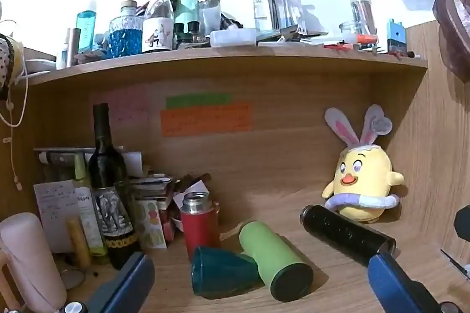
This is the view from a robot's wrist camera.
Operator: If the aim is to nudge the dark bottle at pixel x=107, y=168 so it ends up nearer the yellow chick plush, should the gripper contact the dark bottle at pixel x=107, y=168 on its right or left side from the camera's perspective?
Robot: left
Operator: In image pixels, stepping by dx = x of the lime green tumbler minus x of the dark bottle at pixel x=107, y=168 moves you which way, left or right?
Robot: right
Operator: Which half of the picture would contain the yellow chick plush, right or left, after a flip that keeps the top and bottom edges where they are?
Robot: left
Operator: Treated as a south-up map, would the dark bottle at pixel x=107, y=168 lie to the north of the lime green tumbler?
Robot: no
